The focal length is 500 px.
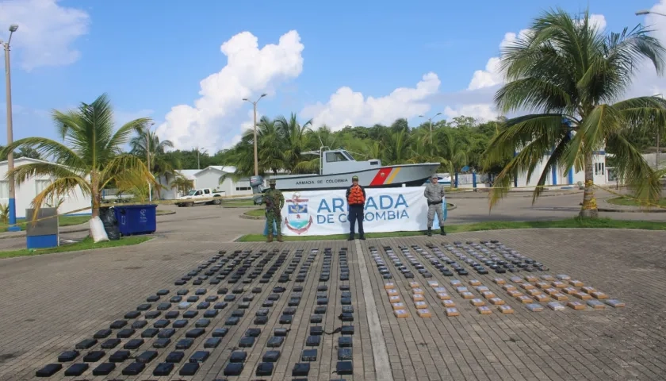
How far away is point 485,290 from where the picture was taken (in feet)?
24.0

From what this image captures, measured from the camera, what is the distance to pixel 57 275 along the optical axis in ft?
32.8

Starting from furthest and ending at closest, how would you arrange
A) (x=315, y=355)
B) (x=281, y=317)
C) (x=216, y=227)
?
(x=216, y=227) → (x=281, y=317) → (x=315, y=355)

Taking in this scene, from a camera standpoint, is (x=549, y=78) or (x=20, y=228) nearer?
(x=549, y=78)

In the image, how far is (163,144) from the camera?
190ft

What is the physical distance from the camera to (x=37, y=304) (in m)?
7.61

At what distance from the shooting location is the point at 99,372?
466cm

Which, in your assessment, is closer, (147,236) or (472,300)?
(472,300)

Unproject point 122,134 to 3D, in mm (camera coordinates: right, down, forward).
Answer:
(-6164, -1637, 14641)

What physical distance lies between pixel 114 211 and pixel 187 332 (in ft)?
35.2

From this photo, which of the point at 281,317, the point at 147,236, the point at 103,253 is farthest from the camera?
the point at 147,236

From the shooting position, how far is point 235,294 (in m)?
7.88

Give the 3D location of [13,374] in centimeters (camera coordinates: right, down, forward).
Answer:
(-303, 174, 475)

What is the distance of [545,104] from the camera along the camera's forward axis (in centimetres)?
1440

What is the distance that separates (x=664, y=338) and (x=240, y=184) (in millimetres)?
54356

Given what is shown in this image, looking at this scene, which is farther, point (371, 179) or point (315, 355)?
point (371, 179)

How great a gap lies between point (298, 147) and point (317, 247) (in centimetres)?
2015

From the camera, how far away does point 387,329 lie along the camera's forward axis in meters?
5.81

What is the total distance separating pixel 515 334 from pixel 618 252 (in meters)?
5.71

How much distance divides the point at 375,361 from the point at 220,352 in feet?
5.43

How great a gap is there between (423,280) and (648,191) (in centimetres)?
820

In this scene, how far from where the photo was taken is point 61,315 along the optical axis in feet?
22.7

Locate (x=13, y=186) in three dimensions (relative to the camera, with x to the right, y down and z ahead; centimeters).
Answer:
(-1248, -14, 1955)
